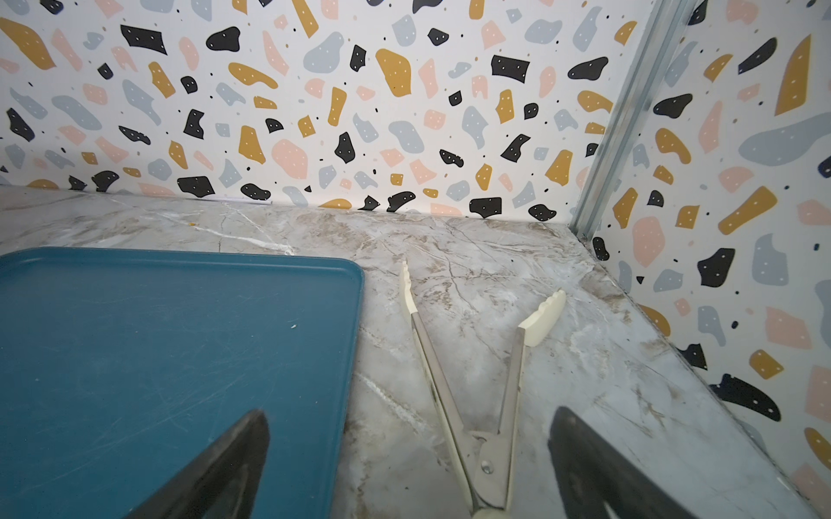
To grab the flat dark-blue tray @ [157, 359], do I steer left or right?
Left.
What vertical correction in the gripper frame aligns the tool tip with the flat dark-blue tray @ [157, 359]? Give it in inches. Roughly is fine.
Down 3 inches.
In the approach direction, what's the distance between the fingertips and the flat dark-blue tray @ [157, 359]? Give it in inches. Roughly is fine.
About 4 inches.
